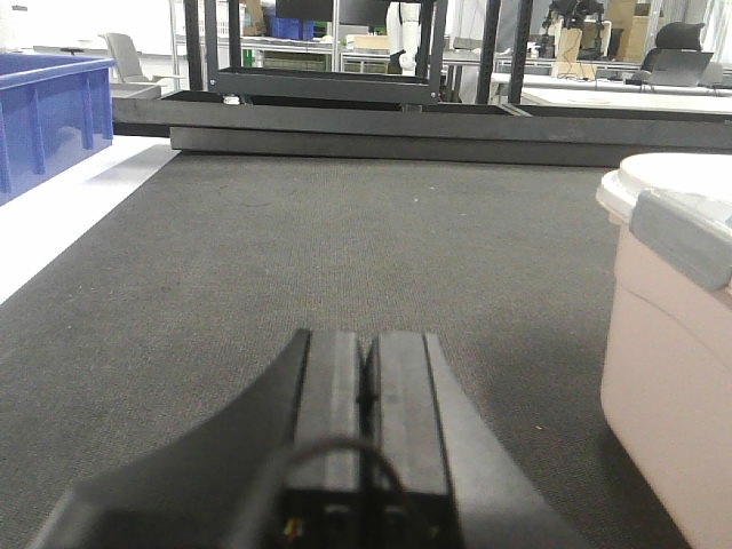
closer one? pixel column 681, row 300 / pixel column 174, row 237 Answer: Pixel column 681, row 300.
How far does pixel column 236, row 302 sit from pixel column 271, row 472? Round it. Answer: 41 cm.
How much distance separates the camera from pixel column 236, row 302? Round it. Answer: 47 cm.
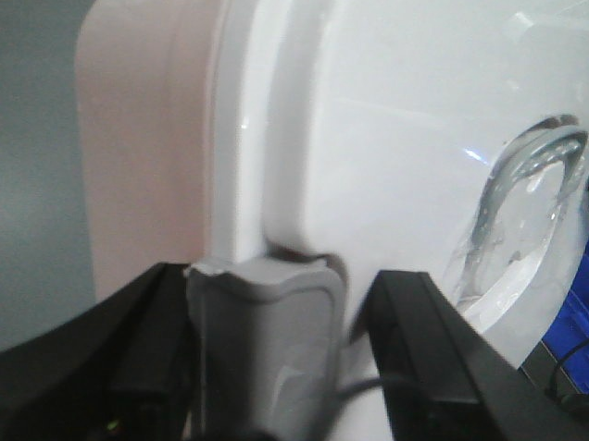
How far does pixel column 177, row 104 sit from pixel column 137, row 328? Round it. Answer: 4 cm.
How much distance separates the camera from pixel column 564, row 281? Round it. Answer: 35 cm.
